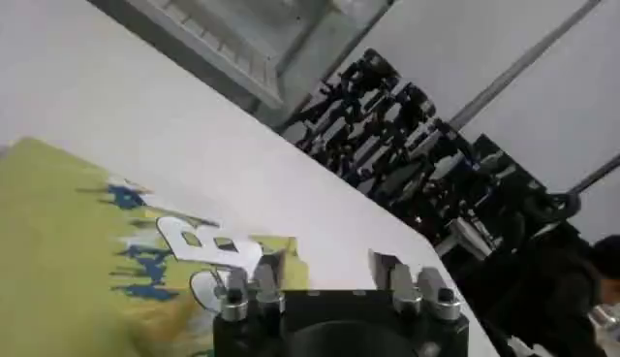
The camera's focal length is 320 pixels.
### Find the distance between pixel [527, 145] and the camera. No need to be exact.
About 7 ft.

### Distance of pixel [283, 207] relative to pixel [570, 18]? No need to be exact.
Straight line: 7 ft.

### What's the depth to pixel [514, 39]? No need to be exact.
Somewhere near 6 ft.

